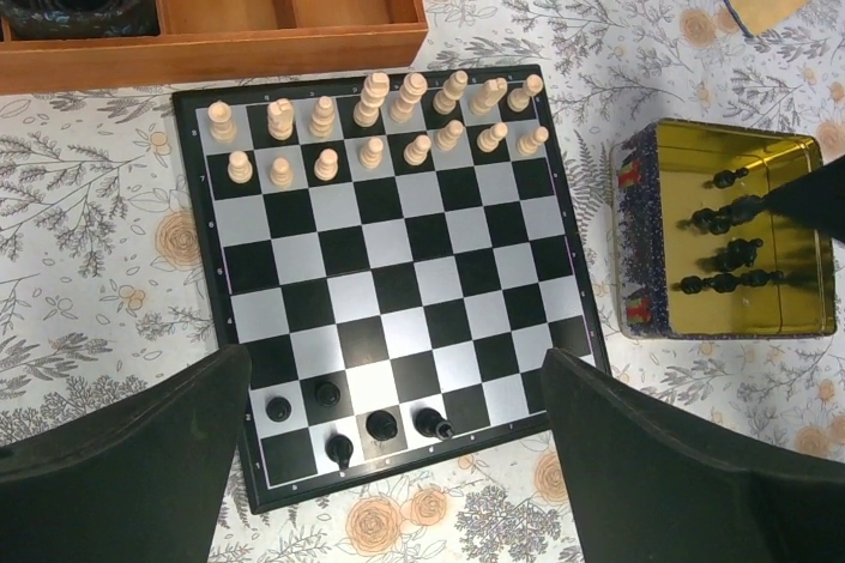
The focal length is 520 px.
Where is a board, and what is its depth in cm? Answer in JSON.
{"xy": [400, 288], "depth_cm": 36.6}
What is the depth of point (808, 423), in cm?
46.8
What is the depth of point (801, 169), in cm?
45.0
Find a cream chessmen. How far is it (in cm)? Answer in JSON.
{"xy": [221, 114], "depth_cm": 31.8}
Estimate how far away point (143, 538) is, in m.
0.09
